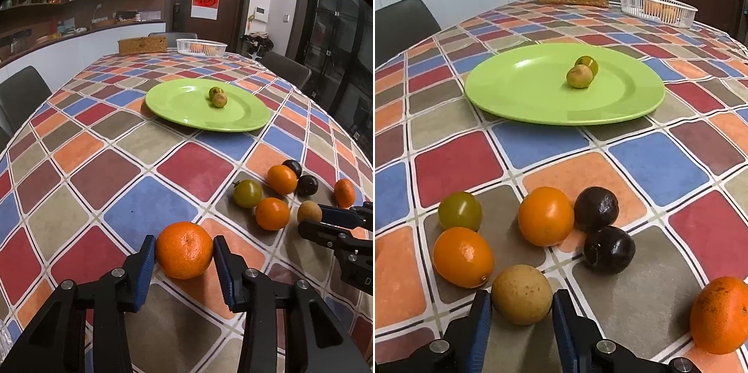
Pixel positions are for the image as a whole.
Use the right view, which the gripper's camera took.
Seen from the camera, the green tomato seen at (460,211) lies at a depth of 142 millimeters.
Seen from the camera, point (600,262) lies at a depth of 129 millimeters.
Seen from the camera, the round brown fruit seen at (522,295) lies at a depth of 105 millimeters.
